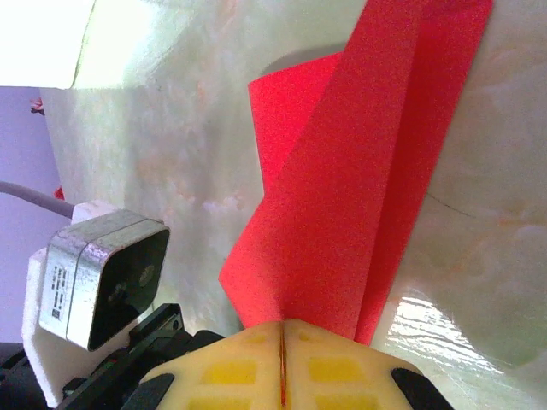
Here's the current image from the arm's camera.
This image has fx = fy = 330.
<question>distance camera the point at (x=132, y=359)</question>
<answer>about 14.5 cm</answer>
<question>Work out how far the point at (x=435, y=149) is from the point at (x=239, y=62).</question>
<answer>about 9.0 cm</answer>
<question>Which is farther away in this picture, the point at (x=435, y=149) or the point at (x=285, y=152)?</question>
<answer>the point at (x=285, y=152)</answer>
<question>Would the point at (x=239, y=62) be more than 6 cm from the camera in this shot? True or false?</question>
<answer>true</answer>
<question>How far is the point at (x=374, y=20) from where the picture was taken?</question>
<answer>about 8.1 cm</answer>
<question>How much distance separates the camera from the point at (x=334, y=72)?</question>
<answer>about 9.0 cm</answer>
<question>Please report the distance between the lens and the point at (x=250, y=165).</question>
<answer>about 14.6 cm</answer>
